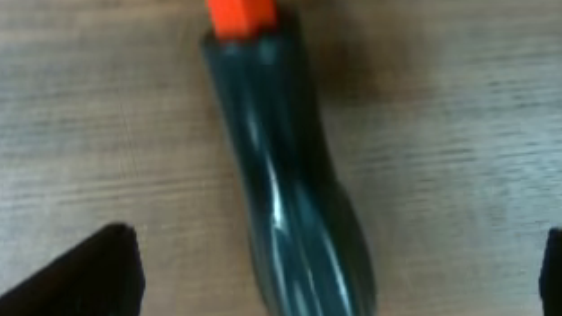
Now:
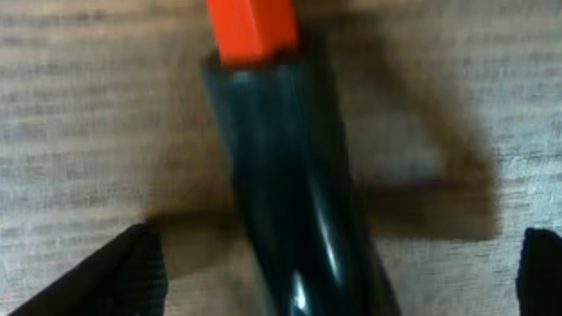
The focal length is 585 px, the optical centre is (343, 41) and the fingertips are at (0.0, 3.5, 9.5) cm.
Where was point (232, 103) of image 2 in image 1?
[224, 71]
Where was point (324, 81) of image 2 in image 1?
[298, 53]
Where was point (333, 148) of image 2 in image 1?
[306, 106]
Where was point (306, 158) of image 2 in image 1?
[284, 115]
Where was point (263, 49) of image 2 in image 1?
[248, 28]
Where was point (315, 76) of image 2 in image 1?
[291, 48]
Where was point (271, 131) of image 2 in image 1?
[256, 93]
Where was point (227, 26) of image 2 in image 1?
[219, 9]
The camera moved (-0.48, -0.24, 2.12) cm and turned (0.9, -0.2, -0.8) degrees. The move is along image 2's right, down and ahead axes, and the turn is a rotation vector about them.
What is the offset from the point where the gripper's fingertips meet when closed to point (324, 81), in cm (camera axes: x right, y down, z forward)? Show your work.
Same point in image 1: (298, 53)
Lens distortion: small
With the camera's turn undone = (298, 53) rotated by (-0.9, 0.2, 0.8) degrees = (300, 62)
Disparity in x = 300 − 324 = -24 px
Pixels from centre = 300 − 343 = -43 px
Depth = (focal length × move right − pixels from centre × move ahead) ÷ disparity = (585 × (-0.48) − (-43) × 2.12) ÷ (-24) = (-280.8 − (-91.16)) ÷ (-24) = -189.64 ÷ (-24) = 7.9 cm
Right of the camera = (x − centre x) × depth ÷ focal length = (324 − 343) × 7.9 ÷ 585 = -0.3 cm
Down from the camera = (y − centre y) × depth ÷ focal length = (81 − 41) × 7.9 ÷ 585 = 0.5 cm
Offset = (right, down, depth) − fingertips = (-0.3, 0.5, 7.9) − (0.0, 3.5, 9.5) = (-0.3, -3.0, -1.6) cm
Would closing now pinch that exact spot? no
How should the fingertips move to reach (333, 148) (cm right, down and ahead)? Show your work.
Same point in image 1: (306, 106)
Lens distortion: small
With the camera's turn undone = (306, 106) rotated by (-0.9, 0.2, 0.8) degrees = (307, 115)
Disparity in y = 115 − 148 = -33 px
Pixels from centre = 115 − 41 = 74 px
Depth = (focal length × move down − pixels from centre × move ahead) ÷ disparity = (585 × (-0.24) − 74 × 2.12) ÷ (-33) = (-140.4 − 156.88) ÷ (-33) = -297.28 ÷ (-33) = 9.0 cm
Right of the camera = (x − centre x) × depth ÷ focal length = (333 − 343) × 9.0 ÷ 585 = -0.2 cm
Down from the camera = (y − centre y) × depth ÷ focal length = (148 − 41) × 9.0 ÷ 585 = 1.6 cm
Offset = (right, down, depth) − fingertips = (-0.2, 1.6, 9.0) − (0.0, 3.5, 9.5) = (-0.2, -1.9, -0.5) cm
Would closing now pinch that exact spot? no
